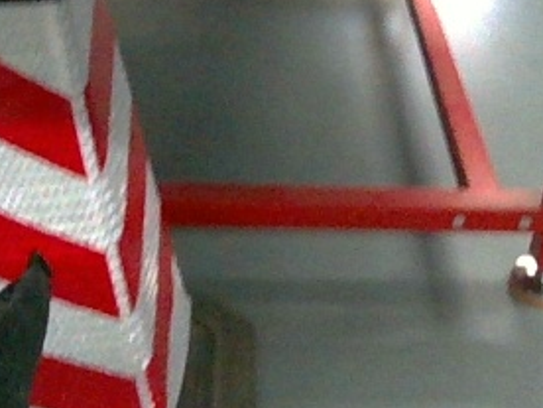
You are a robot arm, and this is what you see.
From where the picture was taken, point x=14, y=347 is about 4 inches away.
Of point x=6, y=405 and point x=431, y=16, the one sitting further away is point x=431, y=16.
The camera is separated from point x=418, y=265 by 42 inches.
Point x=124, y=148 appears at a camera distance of 26 inches.
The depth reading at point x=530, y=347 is 38 inches.
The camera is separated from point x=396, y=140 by 51 inches.
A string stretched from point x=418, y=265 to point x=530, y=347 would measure 7 inches.
